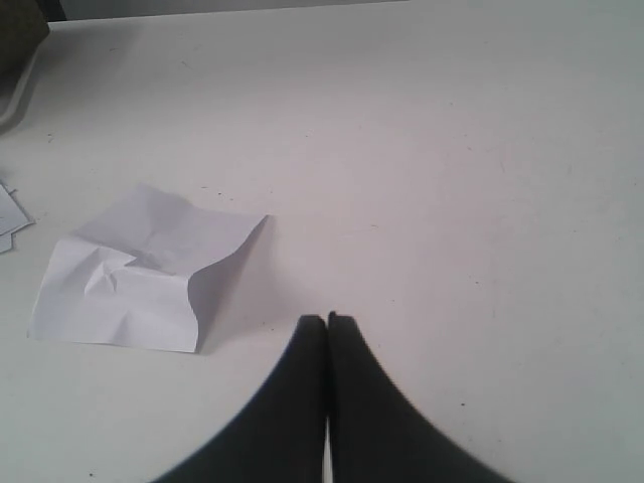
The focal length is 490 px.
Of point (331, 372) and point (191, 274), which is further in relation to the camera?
point (191, 274)

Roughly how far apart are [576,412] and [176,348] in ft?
0.692

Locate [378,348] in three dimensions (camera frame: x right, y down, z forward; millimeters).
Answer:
(33, 72, 275)

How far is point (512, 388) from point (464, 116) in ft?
0.870

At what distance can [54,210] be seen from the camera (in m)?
0.378

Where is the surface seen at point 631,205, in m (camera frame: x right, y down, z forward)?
(0.218, -0.009, 0.350)

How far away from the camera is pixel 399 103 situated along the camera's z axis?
0.471m

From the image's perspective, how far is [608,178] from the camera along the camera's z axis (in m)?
0.374

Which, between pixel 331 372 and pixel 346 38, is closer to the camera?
pixel 331 372

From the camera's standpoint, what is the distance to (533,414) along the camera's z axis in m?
0.245

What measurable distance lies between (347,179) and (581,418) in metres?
0.220

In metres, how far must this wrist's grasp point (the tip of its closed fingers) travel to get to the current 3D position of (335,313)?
0.177

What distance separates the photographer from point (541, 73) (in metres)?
0.496

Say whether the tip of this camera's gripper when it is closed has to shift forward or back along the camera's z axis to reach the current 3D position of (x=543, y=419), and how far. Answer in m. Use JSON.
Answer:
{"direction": "forward", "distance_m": 0.123}

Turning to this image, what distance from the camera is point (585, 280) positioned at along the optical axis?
0.996 ft

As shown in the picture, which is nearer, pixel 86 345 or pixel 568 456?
pixel 568 456

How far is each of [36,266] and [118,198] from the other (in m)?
0.076

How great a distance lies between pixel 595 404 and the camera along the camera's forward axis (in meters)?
0.247

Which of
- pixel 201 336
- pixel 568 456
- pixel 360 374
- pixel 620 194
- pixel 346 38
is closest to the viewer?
pixel 360 374

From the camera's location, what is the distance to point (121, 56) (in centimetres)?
57.2

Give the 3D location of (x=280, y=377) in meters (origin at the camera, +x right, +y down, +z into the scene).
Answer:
(-0.007, 0.028, 0.087)

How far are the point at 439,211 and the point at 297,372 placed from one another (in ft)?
0.929

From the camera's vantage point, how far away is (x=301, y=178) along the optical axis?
392 mm

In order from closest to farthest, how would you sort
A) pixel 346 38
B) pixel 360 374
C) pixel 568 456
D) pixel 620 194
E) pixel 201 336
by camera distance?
pixel 360 374 < pixel 568 456 < pixel 201 336 < pixel 620 194 < pixel 346 38

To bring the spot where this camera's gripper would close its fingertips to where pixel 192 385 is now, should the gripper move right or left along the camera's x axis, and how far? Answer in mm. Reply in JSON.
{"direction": "left", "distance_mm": 70}

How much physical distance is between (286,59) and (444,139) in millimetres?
219

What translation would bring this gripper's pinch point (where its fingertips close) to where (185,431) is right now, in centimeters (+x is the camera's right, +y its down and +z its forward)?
(-6.9, 7.4, 13.0)
